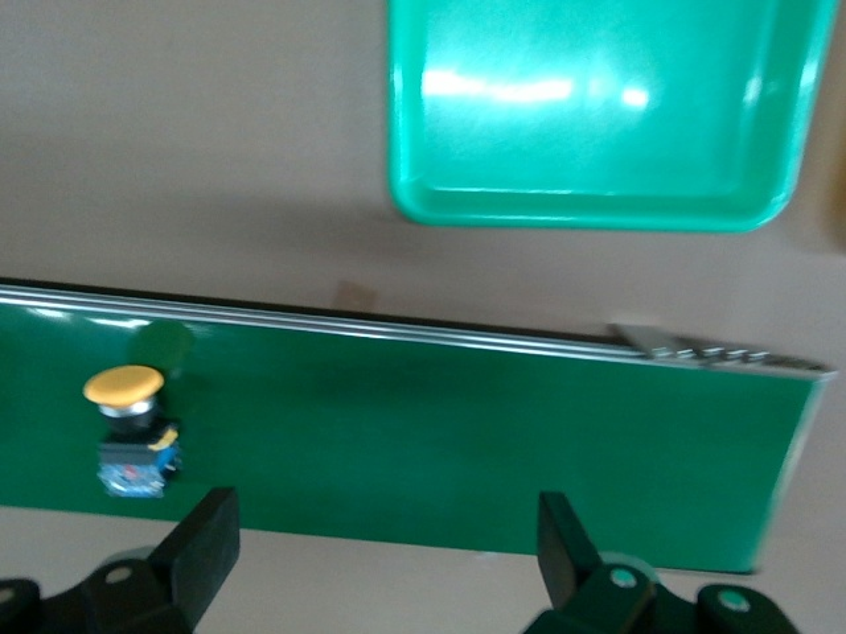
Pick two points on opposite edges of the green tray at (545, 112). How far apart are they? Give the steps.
Real size ≈ 25.3 cm
Edge pixels: (389, 115), (809, 115)
Size in the image = 809 - 389 = 420 px
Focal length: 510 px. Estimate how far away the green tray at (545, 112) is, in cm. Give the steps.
Depth = focal length * real size / size in the image = 510 * 25.3 / 420 = 30.7 cm
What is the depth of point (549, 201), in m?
0.34
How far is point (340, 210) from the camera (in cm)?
35.0
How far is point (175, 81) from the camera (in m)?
0.33
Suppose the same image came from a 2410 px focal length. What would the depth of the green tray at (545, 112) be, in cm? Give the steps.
Depth = focal length * real size / size in the image = 2410 * 25.3 / 420 = 145.2 cm
